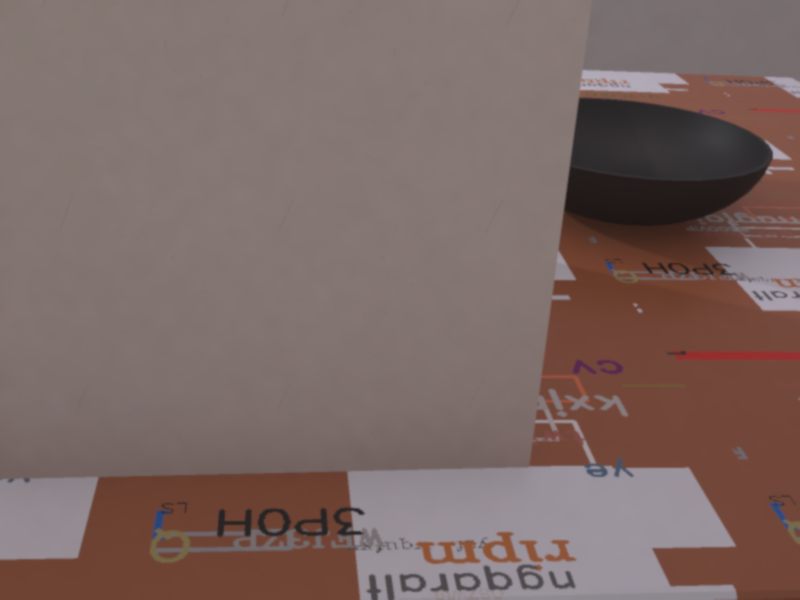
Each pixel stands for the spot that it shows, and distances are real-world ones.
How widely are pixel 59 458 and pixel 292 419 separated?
9.0 centimetres

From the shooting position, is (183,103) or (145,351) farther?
(145,351)

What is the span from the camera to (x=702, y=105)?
99.9cm

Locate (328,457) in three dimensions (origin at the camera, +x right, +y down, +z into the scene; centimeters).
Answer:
(-2.8, 6.3, 42.5)

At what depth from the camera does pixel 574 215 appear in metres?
0.712

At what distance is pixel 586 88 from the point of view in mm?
1032

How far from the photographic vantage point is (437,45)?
1.178 ft

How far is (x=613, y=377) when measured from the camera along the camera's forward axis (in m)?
0.513

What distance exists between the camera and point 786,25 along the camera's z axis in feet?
13.938

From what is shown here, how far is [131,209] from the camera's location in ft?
1.215

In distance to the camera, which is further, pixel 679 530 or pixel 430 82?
pixel 679 530

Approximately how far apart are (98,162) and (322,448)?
0.141 m

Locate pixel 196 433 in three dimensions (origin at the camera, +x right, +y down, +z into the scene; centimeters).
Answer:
(-7.9, 5.2, 41.3)

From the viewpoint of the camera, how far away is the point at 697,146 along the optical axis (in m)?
0.774

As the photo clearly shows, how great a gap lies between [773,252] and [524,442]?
31.5cm

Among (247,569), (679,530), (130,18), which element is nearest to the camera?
(130,18)

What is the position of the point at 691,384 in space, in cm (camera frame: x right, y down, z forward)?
(14.0, 4.0, 51.2)

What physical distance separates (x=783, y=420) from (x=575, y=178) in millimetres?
218

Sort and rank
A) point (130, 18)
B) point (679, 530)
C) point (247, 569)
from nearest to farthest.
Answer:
1. point (130, 18)
2. point (247, 569)
3. point (679, 530)

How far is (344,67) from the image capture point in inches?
14.11

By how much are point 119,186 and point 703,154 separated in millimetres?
514

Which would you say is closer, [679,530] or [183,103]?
[183,103]

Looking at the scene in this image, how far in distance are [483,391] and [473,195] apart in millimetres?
83
